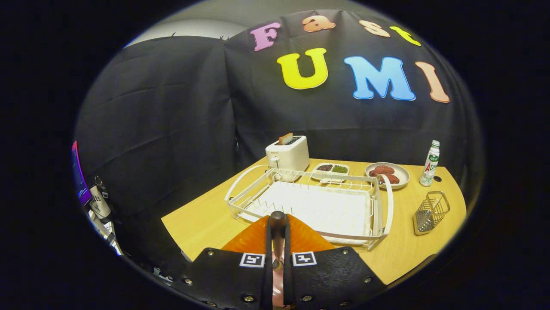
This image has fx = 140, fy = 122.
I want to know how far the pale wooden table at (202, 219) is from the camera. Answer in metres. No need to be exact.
0.39 metres
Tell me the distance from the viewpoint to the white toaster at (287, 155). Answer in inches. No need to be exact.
21 inches
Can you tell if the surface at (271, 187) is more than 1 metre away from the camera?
no
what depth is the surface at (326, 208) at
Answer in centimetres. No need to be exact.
38 centimetres
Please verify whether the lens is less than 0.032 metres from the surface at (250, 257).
no
